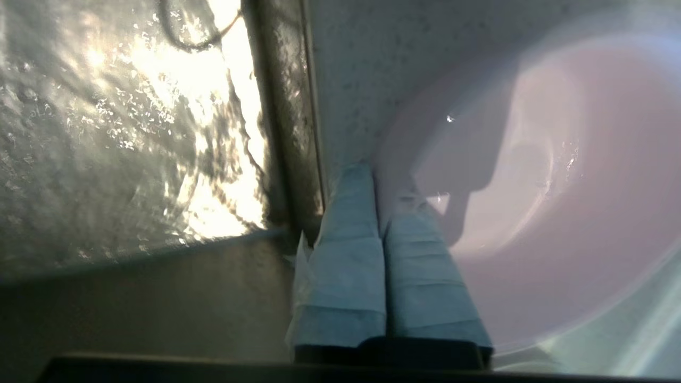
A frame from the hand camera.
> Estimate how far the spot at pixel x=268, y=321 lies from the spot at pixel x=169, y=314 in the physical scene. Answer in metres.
0.107 metres
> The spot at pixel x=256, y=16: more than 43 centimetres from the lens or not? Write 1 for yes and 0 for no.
0
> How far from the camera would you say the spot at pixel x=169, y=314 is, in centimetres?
35.7 centimetres
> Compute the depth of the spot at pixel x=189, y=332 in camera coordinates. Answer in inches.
13.6 inches
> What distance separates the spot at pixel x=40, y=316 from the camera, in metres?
0.356 metres
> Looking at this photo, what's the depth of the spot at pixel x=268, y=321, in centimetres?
34.4 centimetres
